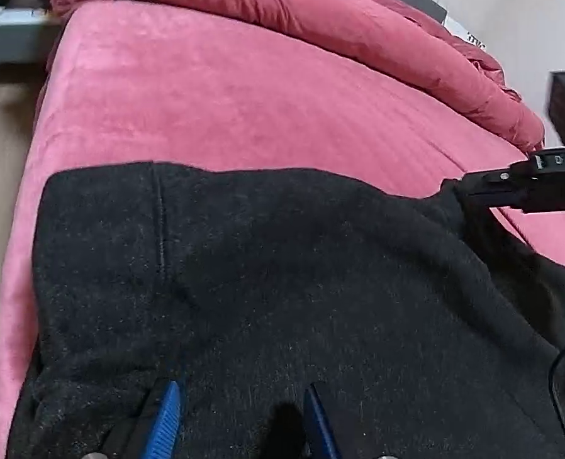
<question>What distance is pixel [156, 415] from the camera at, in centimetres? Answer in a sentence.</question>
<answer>The estimated depth of pixel [156, 415] from the camera is 8.4 cm.</answer>
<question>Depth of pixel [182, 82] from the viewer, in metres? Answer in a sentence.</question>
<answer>Pixel [182, 82] is at a depth of 0.390 m.</answer>
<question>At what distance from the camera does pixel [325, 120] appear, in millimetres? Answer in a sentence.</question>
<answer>Pixel [325, 120] is at a depth of 445 mm.</answer>
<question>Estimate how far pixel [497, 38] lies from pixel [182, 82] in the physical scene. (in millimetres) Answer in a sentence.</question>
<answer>The distance from pixel [182, 82] to pixel [497, 38] is 2861 mm.</answer>
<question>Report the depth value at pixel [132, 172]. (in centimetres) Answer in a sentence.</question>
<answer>The z-distance from the camera to pixel [132, 172] is 17.2 cm.</answer>
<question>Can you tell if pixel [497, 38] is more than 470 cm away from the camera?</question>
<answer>No.</answer>
